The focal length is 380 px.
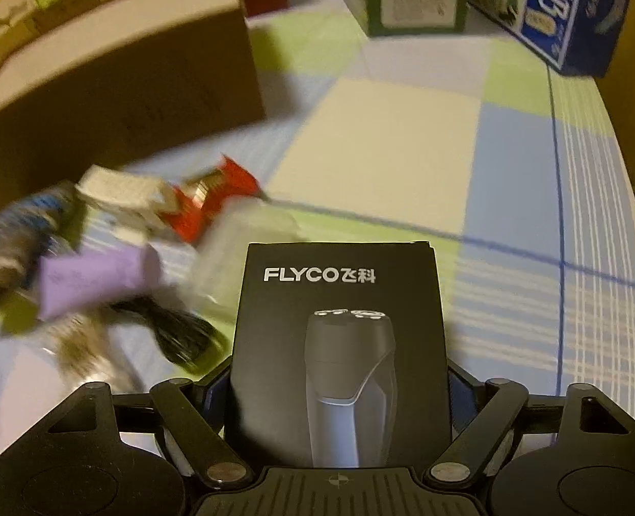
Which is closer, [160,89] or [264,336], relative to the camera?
[264,336]

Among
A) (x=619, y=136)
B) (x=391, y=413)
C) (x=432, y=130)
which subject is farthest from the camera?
(x=619, y=136)

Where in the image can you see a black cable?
[177, 330]

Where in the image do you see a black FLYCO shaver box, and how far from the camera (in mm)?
[339, 326], 120 mm

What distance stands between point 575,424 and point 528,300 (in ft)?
0.56

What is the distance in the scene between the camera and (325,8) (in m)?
0.48

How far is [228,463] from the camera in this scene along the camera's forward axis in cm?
6.0

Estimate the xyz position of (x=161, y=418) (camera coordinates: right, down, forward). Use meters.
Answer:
(-0.037, 0.037, 0.077)

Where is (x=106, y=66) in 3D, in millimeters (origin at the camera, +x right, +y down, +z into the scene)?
(-167, -151, 239)

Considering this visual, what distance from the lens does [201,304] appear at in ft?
0.76

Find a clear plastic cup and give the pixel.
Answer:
(224,256)

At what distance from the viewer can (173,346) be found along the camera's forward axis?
20.5 centimetres

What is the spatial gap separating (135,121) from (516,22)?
471mm

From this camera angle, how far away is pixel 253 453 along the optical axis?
10.4 centimetres

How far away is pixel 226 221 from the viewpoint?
27.1 cm

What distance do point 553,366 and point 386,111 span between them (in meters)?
0.25

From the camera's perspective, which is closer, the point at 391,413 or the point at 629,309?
the point at 391,413

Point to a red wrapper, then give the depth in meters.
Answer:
[207,203], 0.261 meters

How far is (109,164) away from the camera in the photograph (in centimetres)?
31.7

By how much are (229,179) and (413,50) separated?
0.28 m

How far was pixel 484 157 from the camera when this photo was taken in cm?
28.3
